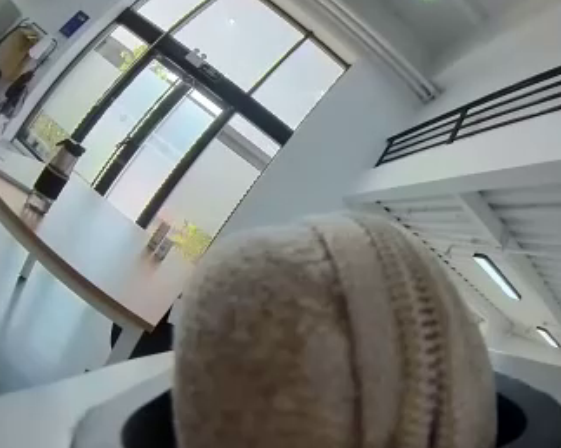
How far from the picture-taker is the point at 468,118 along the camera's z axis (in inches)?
91.83

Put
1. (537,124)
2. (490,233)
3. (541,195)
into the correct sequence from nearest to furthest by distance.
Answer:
(537,124) → (541,195) → (490,233)

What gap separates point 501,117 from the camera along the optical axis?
1.826 meters

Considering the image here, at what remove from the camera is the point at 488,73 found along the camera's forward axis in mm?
2485

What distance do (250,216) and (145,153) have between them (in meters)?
1.797

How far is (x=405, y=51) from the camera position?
150.58 inches

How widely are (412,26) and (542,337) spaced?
23.373 ft

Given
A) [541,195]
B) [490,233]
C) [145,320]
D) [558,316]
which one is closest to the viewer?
[145,320]

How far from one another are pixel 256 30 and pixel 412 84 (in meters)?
2.828

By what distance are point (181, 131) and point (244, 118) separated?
36.92 inches

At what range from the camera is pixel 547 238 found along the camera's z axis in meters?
1.752

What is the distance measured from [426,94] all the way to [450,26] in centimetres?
136.5

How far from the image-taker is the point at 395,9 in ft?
12.199

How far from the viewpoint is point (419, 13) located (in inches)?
136.32

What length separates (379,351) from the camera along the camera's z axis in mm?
75

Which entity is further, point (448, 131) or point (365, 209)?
point (365, 209)

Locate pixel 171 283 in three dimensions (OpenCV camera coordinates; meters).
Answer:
(-0.458, 0.246, 1.076)

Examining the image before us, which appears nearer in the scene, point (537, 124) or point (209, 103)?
point (537, 124)

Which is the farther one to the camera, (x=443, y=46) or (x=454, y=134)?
(x=443, y=46)

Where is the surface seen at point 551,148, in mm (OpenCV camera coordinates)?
(1604, -467, 1029)

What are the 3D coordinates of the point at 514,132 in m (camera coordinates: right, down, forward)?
(1.721, -0.700, 1.412)

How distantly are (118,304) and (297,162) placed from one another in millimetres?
3343

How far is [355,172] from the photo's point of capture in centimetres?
387.7
